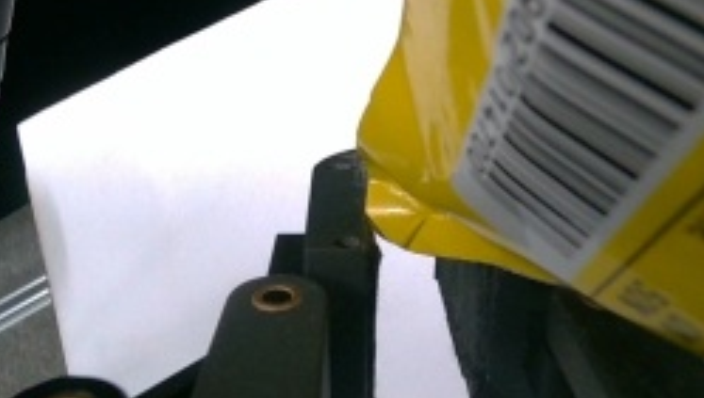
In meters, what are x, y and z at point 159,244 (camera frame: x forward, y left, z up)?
(0.279, 0.087, -0.020)

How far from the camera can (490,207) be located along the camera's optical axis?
62mm

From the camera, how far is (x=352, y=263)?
0.267 ft

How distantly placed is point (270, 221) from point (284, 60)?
11.8cm

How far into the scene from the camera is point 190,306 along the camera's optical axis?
0.826 ft

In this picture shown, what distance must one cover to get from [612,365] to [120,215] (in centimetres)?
27.2

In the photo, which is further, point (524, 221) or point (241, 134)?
point (241, 134)

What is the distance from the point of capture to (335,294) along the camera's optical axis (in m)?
0.081

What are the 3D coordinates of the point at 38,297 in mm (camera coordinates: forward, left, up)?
(1248, 632, -199)

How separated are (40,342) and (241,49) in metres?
1.034

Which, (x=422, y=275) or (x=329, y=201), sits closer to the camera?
(x=329, y=201)

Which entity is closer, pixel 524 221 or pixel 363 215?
pixel 524 221

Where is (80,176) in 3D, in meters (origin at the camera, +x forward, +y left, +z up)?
(0.325, 0.143, 0.012)

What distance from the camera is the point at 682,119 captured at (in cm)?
4.1

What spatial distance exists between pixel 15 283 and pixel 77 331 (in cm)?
119.1

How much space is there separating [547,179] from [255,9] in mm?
371

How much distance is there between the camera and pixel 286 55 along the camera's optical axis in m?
0.352

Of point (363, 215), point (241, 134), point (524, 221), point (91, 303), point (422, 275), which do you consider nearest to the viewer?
point (524, 221)

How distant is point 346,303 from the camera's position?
0.267ft

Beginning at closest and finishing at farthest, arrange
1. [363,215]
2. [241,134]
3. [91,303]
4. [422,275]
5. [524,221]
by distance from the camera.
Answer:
1. [524,221]
2. [363,215]
3. [422,275]
4. [91,303]
5. [241,134]

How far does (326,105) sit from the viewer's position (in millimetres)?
314

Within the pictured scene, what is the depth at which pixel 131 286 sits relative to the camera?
26.7cm

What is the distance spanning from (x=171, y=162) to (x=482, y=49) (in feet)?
0.929
